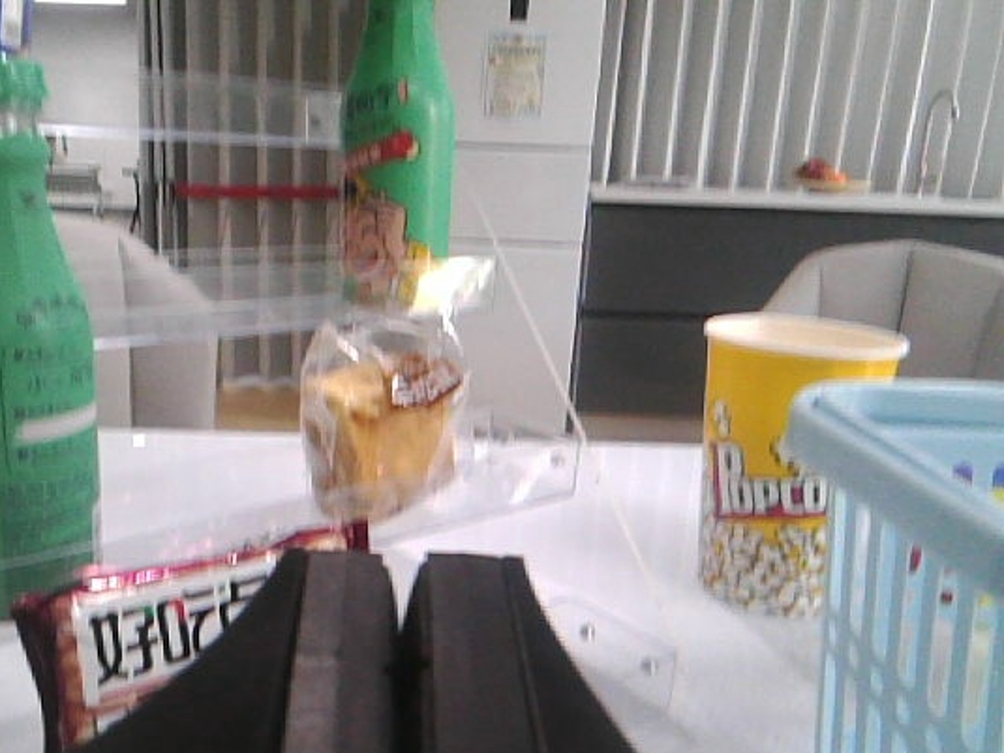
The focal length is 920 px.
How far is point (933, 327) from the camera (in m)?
1.49
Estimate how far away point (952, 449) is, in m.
0.42
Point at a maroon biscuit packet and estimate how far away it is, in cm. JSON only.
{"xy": [106, 639], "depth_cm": 32.7}
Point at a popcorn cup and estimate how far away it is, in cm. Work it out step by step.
Pixel: (764, 539)
Edge pixels: (757, 608), (809, 318)
Apparent span = √((809 - 757)² + (608 - 318)²) = 295 px
Actual span ≈ 20.5 cm
Distance from the camera = focal length · actual span / apparent span = 920 · 20.5 / 295 = 63.9 cm
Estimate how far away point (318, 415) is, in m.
0.45
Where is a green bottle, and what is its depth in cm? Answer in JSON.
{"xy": [0, 348], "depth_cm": 33.1}
